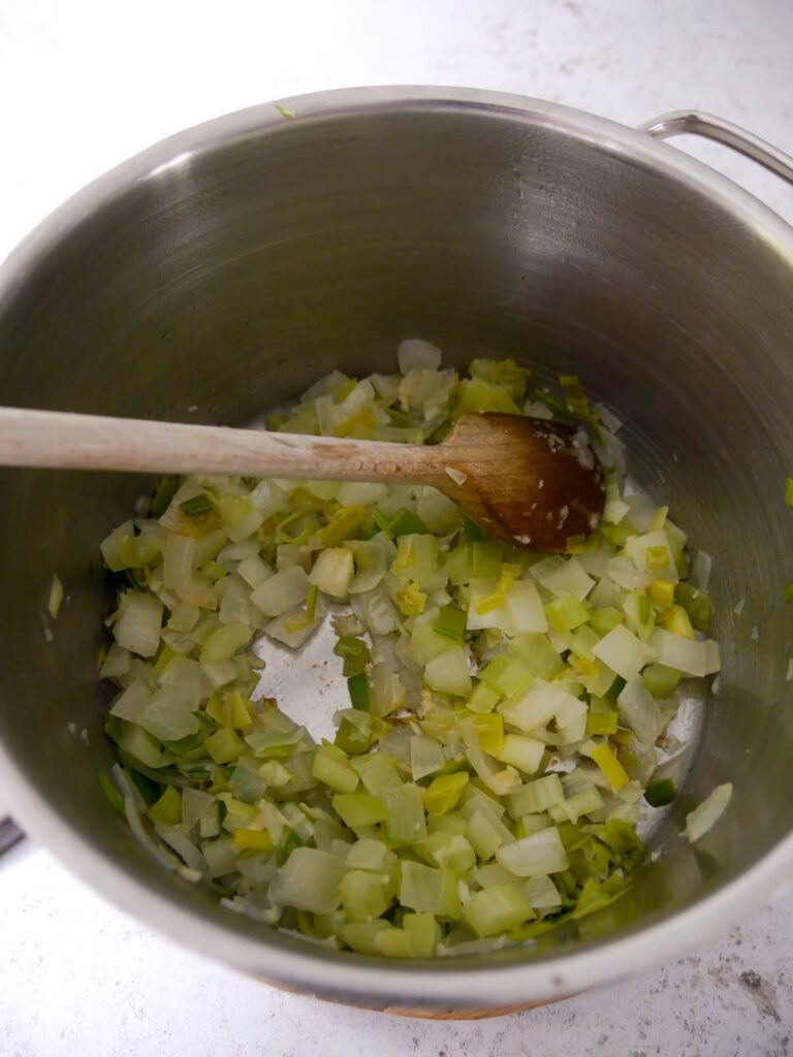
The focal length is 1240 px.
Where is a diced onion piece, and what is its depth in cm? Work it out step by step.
Pixel: (686, 653)
Edge pixels: (648, 641), (720, 665)
Span in pixels = sqrt((720 - 648)^2 + (665 - 641)^2) = 76 px
Physical span: about 2.2 cm
Depth = focal length * physical span / span in pixels = 1240 * 2.2 / 76 = 35.9 cm
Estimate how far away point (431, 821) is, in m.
0.335
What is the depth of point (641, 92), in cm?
42.8
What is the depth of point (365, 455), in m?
0.325
